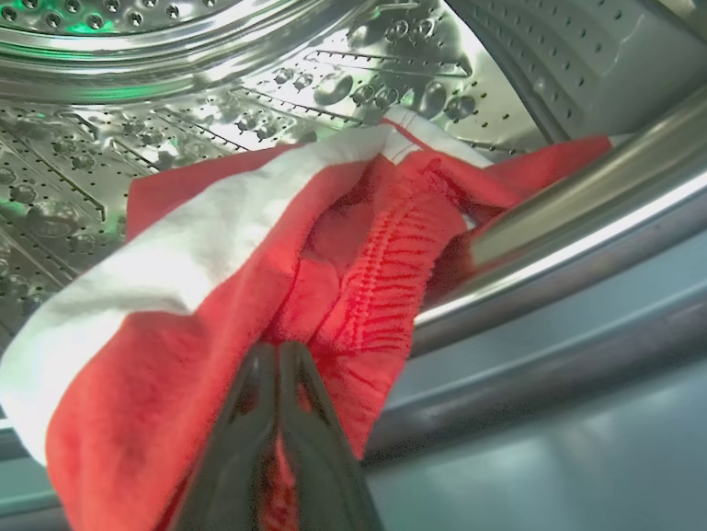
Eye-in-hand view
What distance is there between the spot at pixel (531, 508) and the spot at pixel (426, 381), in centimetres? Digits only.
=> 3.4
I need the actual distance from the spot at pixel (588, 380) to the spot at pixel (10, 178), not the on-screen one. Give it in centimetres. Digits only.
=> 29.2
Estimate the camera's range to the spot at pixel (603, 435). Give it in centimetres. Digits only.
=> 10.0
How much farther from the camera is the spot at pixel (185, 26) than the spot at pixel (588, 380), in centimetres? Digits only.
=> 18.9
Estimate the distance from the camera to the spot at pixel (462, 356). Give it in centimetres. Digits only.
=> 11.7
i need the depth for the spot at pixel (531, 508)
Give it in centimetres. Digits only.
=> 10.1
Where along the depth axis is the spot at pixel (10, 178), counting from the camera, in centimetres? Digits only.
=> 23.5
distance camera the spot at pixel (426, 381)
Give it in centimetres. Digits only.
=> 11.7
